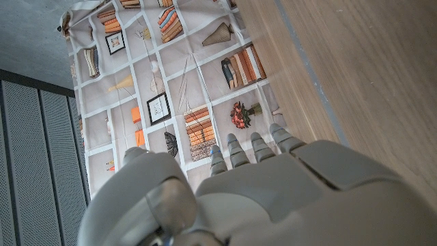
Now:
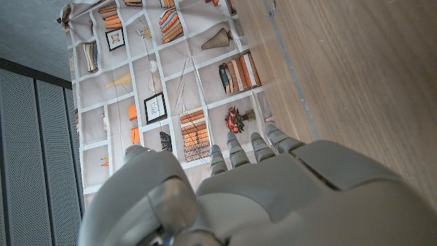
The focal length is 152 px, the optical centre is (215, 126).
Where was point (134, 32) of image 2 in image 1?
[134, 34]
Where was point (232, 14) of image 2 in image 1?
[232, 7]
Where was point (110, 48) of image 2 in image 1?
[111, 52]
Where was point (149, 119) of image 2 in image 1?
[153, 120]
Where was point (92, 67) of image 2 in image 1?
[94, 73]
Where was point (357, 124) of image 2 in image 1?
[388, 98]
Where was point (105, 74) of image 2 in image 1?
[107, 78]
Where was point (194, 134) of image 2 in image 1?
[199, 132]
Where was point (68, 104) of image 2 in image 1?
[72, 113]
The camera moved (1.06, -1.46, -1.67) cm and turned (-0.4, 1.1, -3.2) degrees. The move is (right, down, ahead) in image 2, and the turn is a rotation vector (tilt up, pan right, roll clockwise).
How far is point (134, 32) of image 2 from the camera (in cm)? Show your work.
Same point in image 1: (134, 34)
Lens distortion: small, but non-square pixels can throw off triangulation
Depth ~ 74.4 cm
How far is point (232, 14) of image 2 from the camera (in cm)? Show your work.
Same point in image 1: (232, 7)
Lens distortion: small, but non-square pixels can throw off triangulation
Depth ~ 65.3 cm
